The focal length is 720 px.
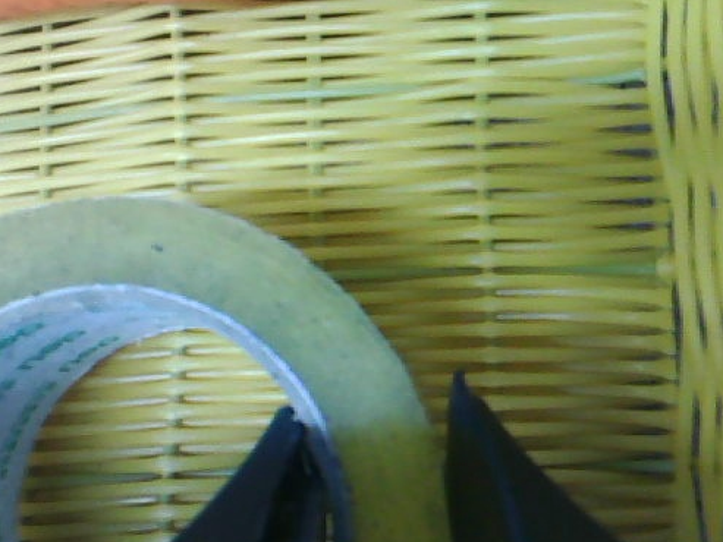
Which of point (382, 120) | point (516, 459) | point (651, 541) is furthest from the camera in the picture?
point (382, 120)

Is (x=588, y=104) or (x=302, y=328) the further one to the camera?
(x=588, y=104)

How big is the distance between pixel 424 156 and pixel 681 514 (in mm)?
92

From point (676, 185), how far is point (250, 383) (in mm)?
102

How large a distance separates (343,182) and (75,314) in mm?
66

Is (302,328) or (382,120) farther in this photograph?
(382,120)

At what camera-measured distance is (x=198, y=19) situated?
174mm

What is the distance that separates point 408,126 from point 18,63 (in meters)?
0.098

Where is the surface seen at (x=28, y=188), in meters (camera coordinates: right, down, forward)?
(-0.080, -0.020, 0.177)

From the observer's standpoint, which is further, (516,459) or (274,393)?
(274,393)

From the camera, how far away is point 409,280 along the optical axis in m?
0.162

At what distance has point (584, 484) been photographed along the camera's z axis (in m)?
0.150

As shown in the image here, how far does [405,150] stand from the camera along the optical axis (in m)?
0.166

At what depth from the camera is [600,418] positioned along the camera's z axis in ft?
0.497

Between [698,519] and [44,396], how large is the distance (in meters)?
0.137

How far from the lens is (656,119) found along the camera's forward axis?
0.514 ft

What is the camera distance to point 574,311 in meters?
0.156

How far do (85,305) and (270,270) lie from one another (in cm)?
3.3

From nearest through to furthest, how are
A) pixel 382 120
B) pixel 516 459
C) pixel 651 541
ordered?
pixel 516 459, pixel 651 541, pixel 382 120

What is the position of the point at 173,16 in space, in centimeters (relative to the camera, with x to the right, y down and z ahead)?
(-4.5, -6.1, 17.4)

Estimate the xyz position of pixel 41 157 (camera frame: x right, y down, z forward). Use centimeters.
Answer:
(-7.8, -2.8, 17.7)

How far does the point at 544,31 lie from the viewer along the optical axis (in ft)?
0.541

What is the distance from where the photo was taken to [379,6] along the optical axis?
0.170 metres
